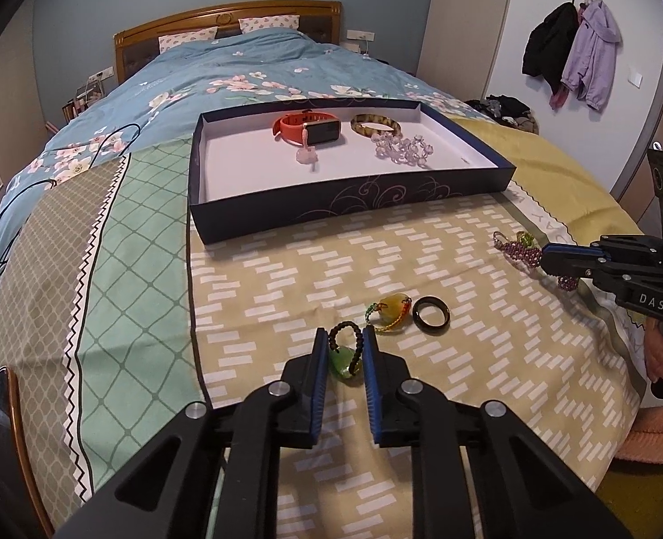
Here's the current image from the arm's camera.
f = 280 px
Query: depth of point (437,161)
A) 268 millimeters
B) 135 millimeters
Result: A) 268 millimeters
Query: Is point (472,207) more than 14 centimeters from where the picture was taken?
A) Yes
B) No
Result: A) Yes
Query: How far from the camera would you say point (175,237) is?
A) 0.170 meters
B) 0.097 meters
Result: A) 0.170 meters
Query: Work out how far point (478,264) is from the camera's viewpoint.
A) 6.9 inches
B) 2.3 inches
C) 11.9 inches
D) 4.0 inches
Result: A) 6.9 inches
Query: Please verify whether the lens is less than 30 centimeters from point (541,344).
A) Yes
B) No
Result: A) Yes
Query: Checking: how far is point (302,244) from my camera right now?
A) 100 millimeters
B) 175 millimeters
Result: B) 175 millimeters
